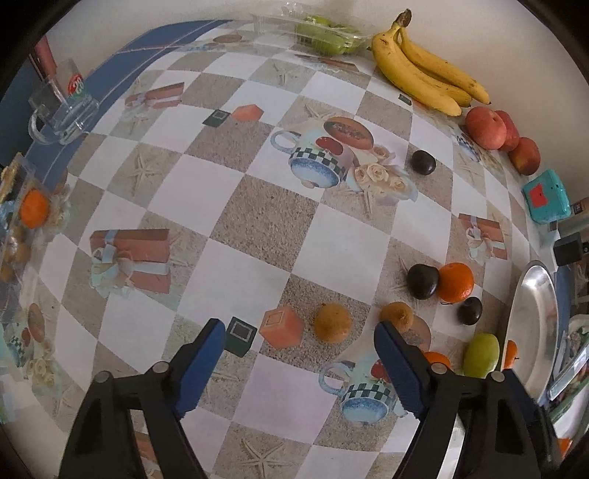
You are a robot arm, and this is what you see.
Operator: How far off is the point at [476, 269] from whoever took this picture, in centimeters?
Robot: The camera is 18.7 cm from the point at [476, 269].
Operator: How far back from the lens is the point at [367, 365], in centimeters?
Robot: I'd say 15.4 cm.
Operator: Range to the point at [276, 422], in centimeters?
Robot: Its depth is about 13.6 cm.
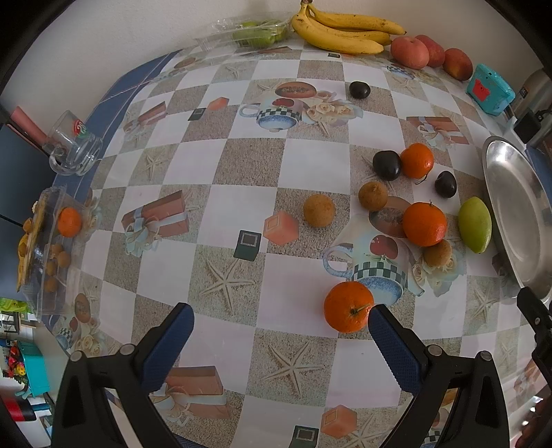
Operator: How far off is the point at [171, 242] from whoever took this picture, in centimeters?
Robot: The camera is 18.8 cm from the point at [171, 242].
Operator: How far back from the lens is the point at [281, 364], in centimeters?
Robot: I'd say 15.0 cm.
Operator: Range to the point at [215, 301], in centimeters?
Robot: Its depth is about 17.0 cm.
